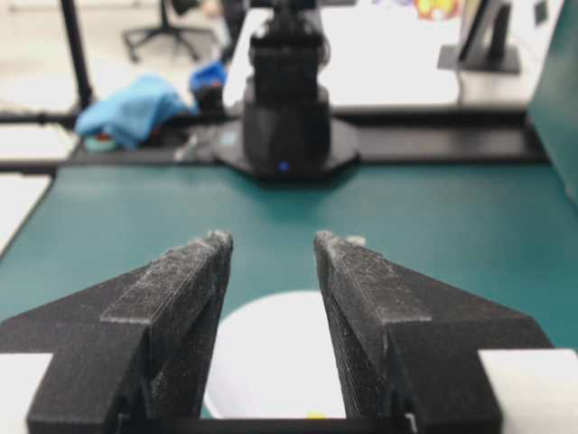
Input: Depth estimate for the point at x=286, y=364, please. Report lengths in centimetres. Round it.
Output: It's 48 cm away.
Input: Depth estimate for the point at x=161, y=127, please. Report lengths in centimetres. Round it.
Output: It's 93 cm away.
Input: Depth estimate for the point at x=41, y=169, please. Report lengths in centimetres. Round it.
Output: It's 81 cm away.
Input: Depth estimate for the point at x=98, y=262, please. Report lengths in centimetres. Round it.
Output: It's 63 cm away.
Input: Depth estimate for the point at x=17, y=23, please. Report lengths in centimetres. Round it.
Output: It's 398 cm away.
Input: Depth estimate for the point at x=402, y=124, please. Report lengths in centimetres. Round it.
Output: It's 95 cm away.
